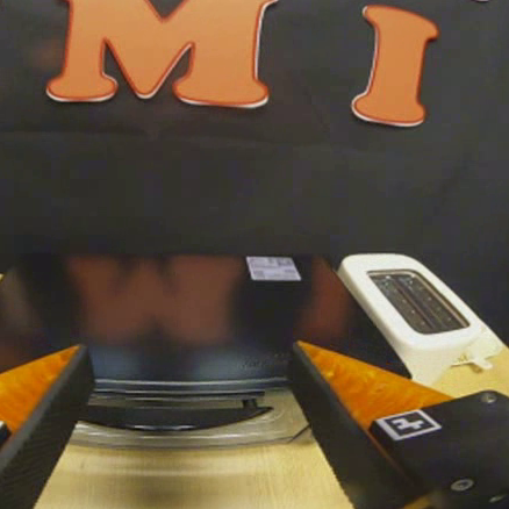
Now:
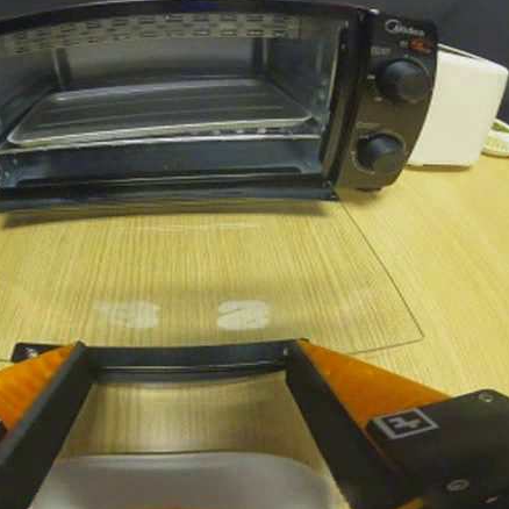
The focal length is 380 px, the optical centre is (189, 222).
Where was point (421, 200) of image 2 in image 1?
hidden
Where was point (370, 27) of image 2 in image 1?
hidden
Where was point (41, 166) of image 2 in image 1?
hidden
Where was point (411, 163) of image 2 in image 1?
hidden
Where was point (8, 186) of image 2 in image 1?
hidden
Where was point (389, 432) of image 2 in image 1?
on the gripper
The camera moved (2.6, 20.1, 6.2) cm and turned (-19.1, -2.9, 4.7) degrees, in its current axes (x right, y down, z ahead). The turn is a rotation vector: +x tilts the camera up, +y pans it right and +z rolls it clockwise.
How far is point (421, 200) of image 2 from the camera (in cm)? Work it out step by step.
Same point in image 1: hidden, so can't triangulate
Depth ≈ 30.9 cm
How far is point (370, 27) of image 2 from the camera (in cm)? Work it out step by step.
Same point in image 1: hidden, so can't triangulate
Depth ≈ 19.1 cm
